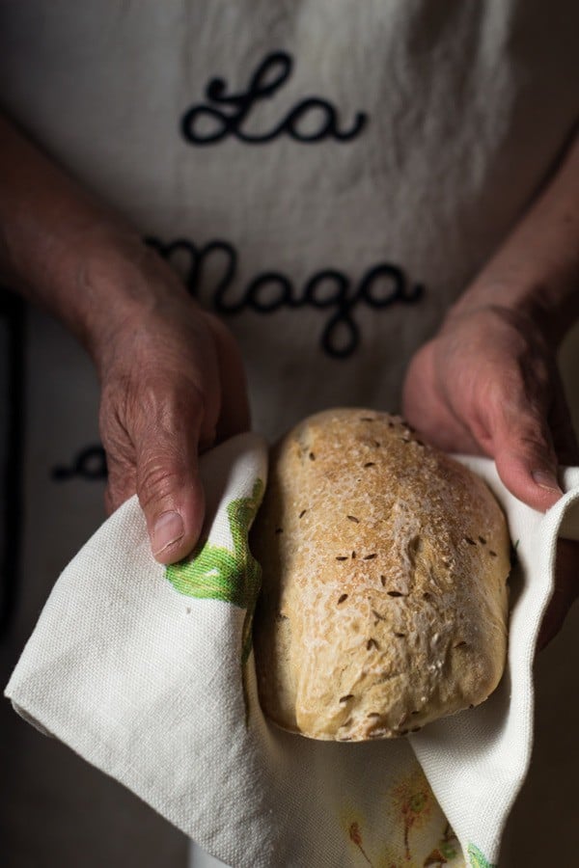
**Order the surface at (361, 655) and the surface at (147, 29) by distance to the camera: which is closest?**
surface at (361, 655)

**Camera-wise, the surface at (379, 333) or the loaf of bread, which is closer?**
loaf of bread

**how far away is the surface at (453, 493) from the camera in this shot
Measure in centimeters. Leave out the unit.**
62.6

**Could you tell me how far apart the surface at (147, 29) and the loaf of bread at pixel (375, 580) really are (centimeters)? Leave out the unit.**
36.4

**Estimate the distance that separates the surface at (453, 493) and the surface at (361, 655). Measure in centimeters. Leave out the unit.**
10.2

